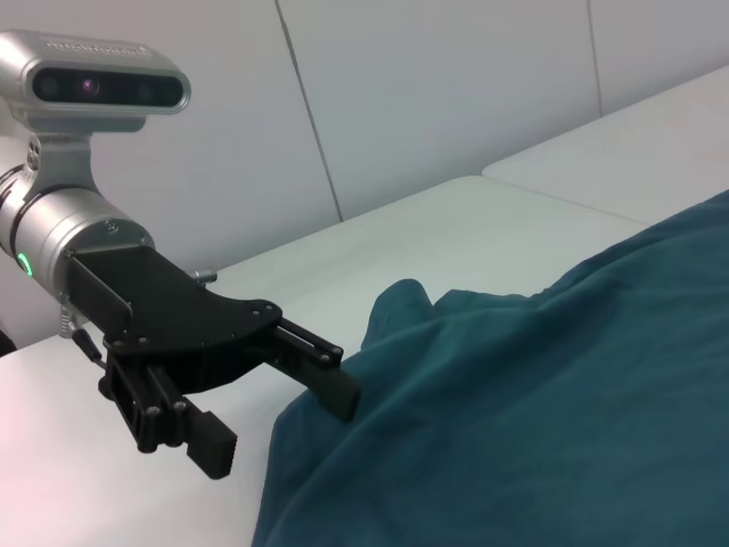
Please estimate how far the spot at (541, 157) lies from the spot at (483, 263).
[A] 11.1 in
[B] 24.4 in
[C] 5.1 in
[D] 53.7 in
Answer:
[A] 11.1 in
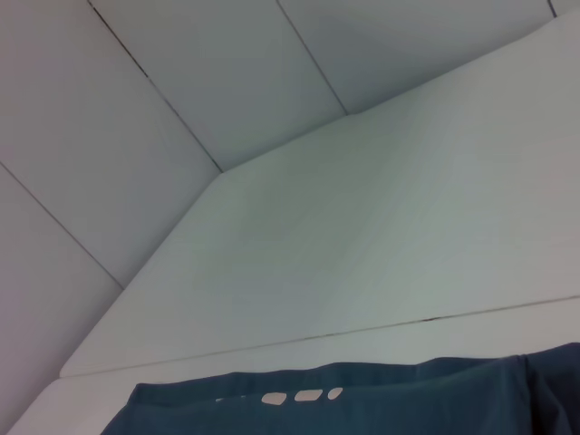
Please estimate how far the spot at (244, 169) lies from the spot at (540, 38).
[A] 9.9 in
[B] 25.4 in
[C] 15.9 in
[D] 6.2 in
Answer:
[B] 25.4 in
